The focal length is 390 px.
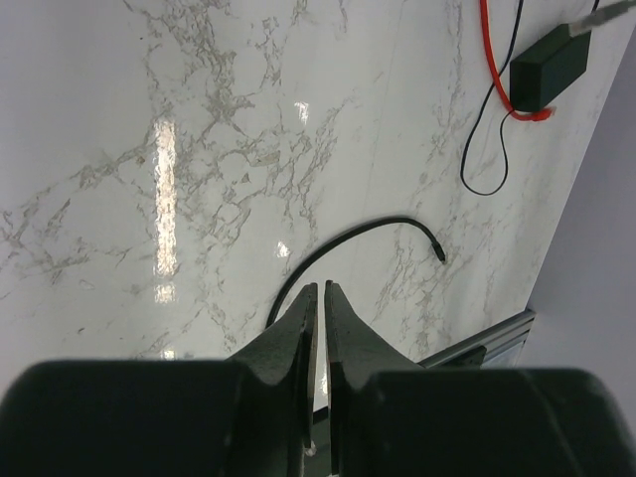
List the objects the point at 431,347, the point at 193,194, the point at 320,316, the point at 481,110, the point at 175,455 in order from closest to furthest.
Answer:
the point at 175,455, the point at 320,316, the point at 193,194, the point at 481,110, the point at 431,347

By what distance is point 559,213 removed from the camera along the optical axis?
0.70 m

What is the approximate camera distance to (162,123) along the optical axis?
239 millimetres

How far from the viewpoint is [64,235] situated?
229 mm

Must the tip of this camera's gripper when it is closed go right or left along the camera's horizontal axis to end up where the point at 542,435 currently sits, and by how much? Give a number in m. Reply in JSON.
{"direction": "right", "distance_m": 0.019}

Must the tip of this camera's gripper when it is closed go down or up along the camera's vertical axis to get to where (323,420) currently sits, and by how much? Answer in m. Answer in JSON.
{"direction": "down", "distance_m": 0.035}

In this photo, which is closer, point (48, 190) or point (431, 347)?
point (48, 190)

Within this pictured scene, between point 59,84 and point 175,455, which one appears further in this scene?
point 59,84

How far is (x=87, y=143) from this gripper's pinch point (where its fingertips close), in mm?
167

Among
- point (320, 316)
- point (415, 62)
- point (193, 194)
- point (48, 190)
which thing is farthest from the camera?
point (415, 62)

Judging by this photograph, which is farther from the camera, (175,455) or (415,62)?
(415,62)

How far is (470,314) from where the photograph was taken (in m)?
0.63

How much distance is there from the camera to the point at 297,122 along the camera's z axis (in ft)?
0.98

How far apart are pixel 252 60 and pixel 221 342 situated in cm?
22.5

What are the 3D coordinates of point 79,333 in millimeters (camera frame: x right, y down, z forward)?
(-163, 62, 256)

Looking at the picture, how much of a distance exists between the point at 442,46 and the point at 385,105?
85 millimetres

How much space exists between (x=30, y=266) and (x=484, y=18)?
42.8cm

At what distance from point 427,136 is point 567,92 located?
0.30 metres

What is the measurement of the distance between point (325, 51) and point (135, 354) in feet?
0.88

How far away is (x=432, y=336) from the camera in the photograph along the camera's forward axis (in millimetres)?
576

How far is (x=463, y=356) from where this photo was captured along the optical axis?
0.66 m

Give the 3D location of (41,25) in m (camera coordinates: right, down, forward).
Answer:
(-0.138, -0.105, 0.189)

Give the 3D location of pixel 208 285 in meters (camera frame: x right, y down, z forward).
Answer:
(-0.090, 0.036, 0.304)

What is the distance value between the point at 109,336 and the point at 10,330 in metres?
0.06

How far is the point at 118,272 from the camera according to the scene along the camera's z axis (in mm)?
258

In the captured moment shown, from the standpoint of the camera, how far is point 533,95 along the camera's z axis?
1.426 feet

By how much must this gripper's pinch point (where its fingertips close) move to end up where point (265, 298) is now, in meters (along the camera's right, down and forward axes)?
(-0.050, 0.033, 0.197)
